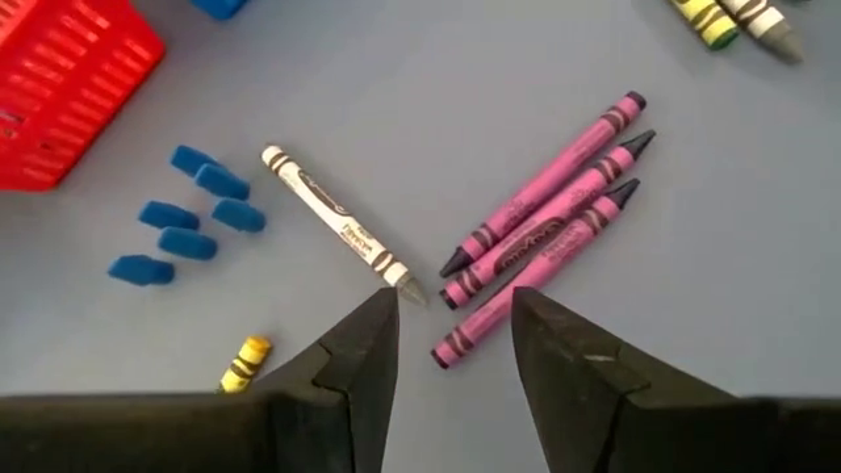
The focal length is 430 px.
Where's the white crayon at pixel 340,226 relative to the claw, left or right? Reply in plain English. To line up with the white crayon at pixel 340,226, the gripper must shift left.
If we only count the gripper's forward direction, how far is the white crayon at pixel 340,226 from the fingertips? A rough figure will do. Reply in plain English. Looking down the gripper's axis, the fingertips are behind the white crayon at pixel 340,226 by 5 centimeters.
